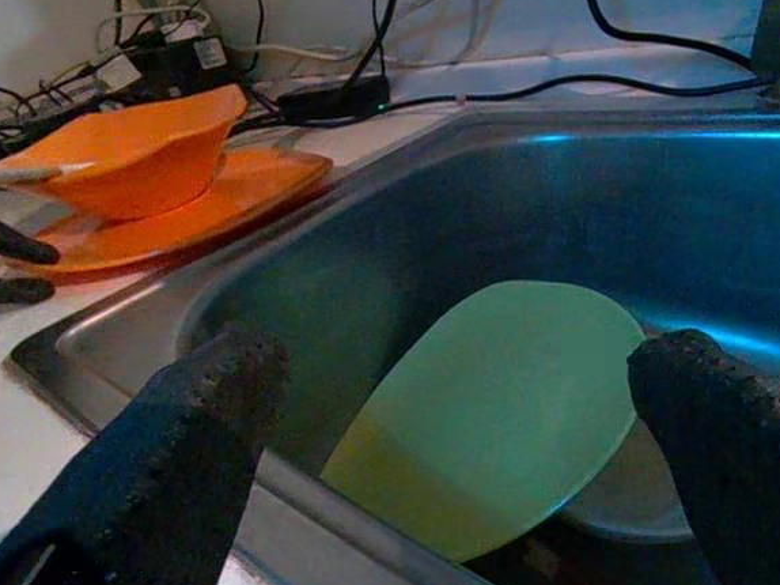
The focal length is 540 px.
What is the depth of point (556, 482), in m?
0.255
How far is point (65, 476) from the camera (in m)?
0.062
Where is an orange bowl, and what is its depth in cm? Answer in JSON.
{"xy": [154, 154], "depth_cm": 37.0}
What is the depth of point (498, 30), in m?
0.543
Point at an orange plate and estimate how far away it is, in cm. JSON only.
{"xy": [260, 180], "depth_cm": 45.3}
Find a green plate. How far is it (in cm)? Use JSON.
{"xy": [504, 408], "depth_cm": 32.9}
